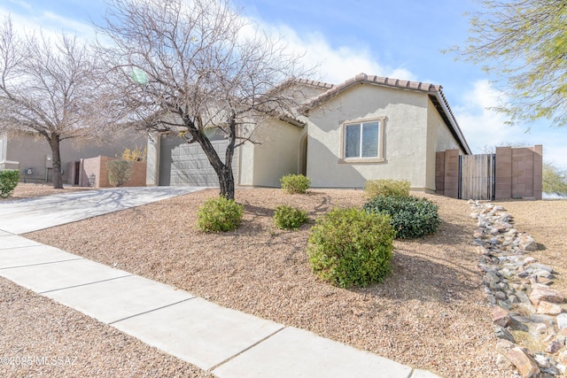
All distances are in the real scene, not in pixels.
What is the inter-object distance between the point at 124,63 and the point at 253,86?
2986 mm

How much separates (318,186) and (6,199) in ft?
40.5

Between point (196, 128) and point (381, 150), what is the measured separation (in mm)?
6793

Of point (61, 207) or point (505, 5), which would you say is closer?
point (505, 5)

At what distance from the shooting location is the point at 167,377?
2.50 metres

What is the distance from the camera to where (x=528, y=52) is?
7082mm

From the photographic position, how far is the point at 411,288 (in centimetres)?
420

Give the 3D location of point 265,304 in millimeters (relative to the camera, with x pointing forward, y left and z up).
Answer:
(3957, 229, -1453)

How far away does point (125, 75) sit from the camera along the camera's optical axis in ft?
23.0

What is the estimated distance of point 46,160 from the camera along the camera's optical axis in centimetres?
2284

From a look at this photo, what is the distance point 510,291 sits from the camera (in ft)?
14.0

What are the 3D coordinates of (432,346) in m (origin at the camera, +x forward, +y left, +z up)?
(3.08, -1.46, -1.55)

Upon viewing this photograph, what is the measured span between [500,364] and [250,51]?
747cm

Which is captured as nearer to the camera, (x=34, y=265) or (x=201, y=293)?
(x=201, y=293)

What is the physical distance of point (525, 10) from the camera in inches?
267

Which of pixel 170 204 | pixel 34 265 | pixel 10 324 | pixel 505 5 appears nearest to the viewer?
pixel 10 324

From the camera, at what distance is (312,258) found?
455 centimetres

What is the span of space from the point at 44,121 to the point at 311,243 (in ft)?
50.1

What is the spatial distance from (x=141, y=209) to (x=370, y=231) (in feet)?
23.2

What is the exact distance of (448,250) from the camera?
558cm

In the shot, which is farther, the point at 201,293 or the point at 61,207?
the point at 61,207

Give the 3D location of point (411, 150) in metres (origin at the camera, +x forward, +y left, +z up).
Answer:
(11.02, -4.49, 1.34)

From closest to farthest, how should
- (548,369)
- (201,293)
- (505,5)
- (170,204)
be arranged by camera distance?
(548,369) < (201,293) < (505,5) < (170,204)
